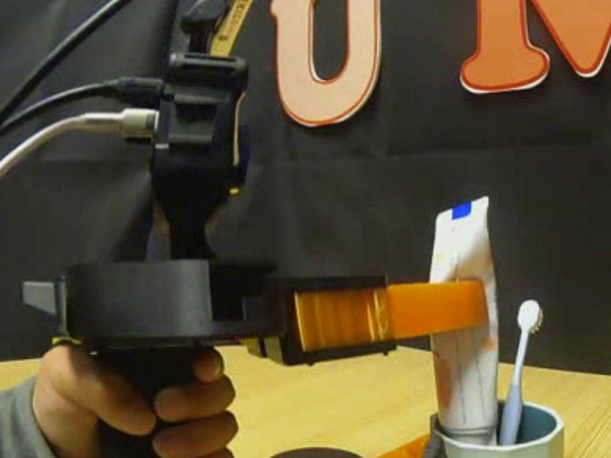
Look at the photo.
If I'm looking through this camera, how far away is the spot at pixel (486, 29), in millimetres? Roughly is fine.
501 mm.
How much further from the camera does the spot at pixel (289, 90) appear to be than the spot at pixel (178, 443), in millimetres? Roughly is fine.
588 mm.
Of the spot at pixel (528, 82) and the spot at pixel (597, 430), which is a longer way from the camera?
The spot at pixel (528, 82).
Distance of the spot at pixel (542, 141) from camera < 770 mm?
Yep.
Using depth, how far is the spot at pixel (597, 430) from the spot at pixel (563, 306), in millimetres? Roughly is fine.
193 mm.
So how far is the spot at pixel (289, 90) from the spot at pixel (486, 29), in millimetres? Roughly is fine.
359 mm.
